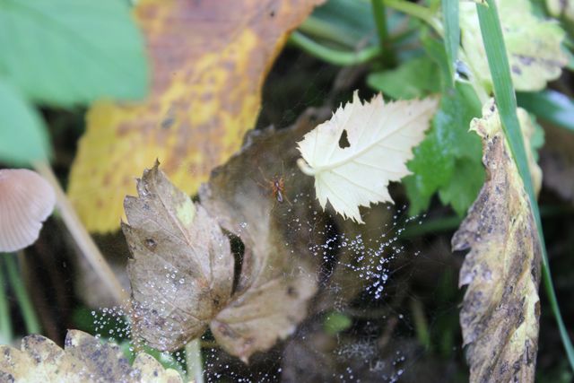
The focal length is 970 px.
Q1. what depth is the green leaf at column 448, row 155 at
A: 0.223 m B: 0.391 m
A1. A: 0.223 m

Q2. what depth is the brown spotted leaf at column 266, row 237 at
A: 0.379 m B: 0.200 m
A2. B: 0.200 m

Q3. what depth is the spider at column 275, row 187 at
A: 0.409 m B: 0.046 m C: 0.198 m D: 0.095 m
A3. C: 0.198 m

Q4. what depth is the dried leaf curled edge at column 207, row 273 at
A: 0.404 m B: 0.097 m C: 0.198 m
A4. C: 0.198 m

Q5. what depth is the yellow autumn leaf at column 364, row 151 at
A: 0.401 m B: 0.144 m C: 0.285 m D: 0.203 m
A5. D: 0.203 m

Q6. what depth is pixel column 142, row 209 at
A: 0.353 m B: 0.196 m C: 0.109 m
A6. B: 0.196 m

